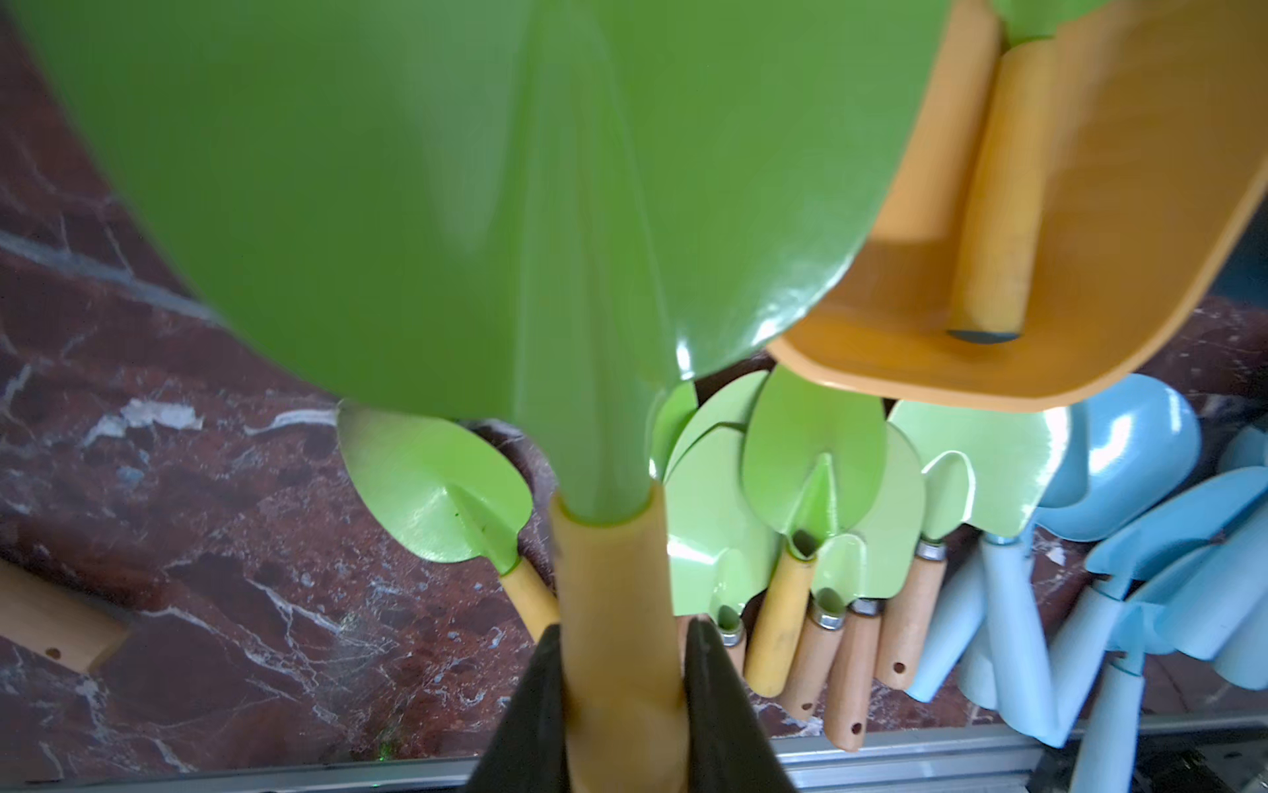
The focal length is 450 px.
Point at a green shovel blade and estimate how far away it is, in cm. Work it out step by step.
Location: (438, 486)
Endpoints: (349, 473), (532, 508)
Size in the image = sqrt((532 - 349)^2 + (508 - 473)^2) = 186 px
Real size ≈ 8.6 cm
Depth = focal length * real size / size in the image = 450 * 8.6 / 186 = 20.8 cm
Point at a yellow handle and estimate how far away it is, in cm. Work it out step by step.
Location: (631, 689)
Endpoints: (560, 645), (676, 637)
Size in the image = sqrt((676 - 560)^2 + (645 - 637)^2) = 116 px
Real size ≈ 1.8 cm
Depth = focal length * real size / size in the image = 450 * 1.8 / 116 = 7.0 cm
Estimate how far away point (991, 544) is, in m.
0.236
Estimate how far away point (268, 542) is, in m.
0.230
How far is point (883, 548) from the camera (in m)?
0.240
